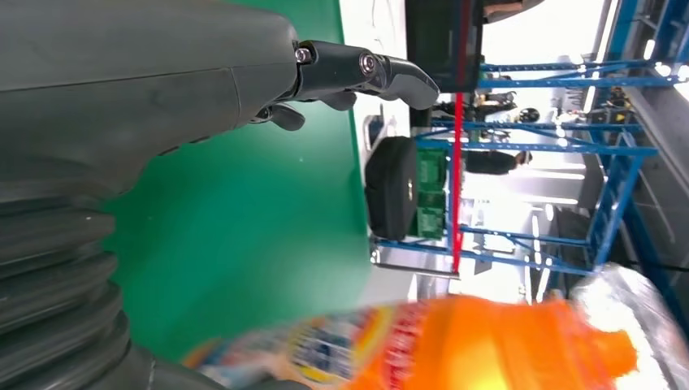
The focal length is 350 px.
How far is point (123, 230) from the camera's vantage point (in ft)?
1.01

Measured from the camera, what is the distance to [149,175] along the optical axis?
325mm
